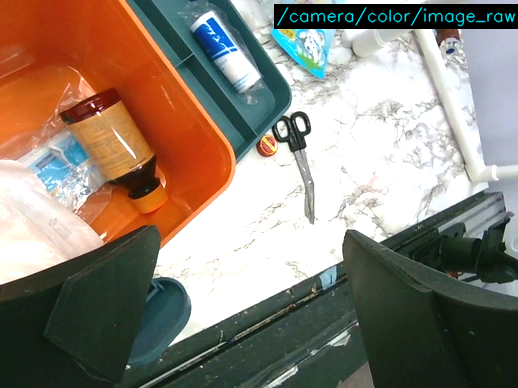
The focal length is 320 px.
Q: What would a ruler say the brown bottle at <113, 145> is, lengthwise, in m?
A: 0.10
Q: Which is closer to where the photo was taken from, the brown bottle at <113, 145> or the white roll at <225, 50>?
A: brown bottle
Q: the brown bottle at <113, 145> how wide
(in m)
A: 0.04
